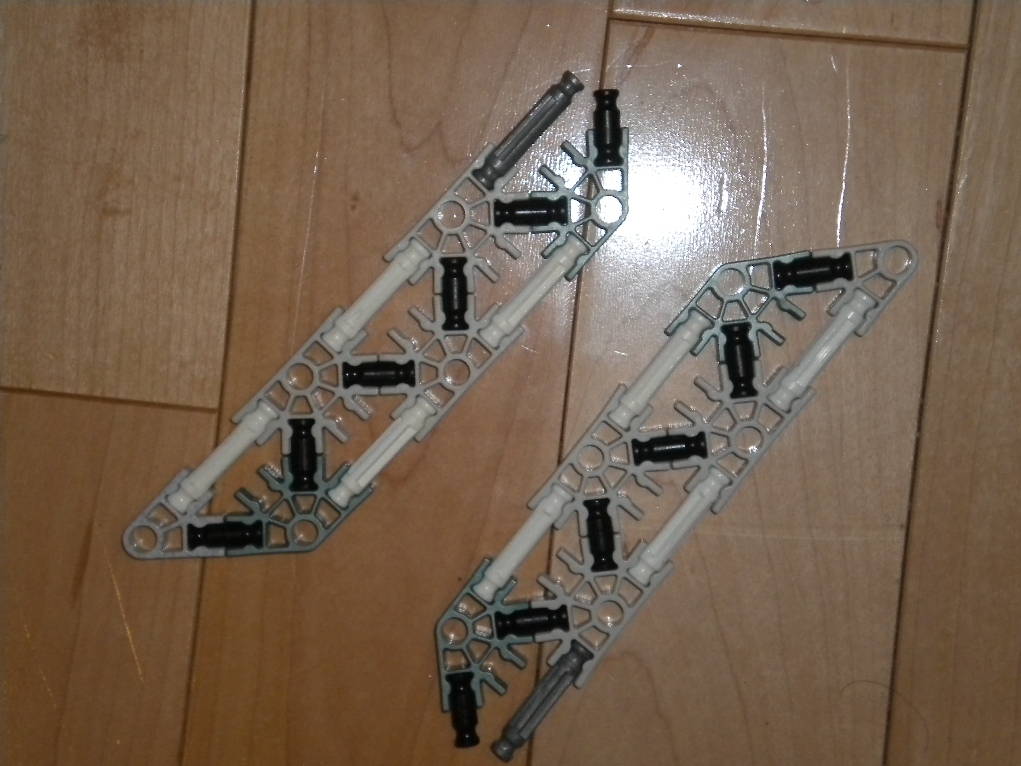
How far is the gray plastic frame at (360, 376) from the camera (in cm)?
47.4
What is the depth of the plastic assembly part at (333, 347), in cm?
47.4
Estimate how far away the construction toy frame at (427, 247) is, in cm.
47.4
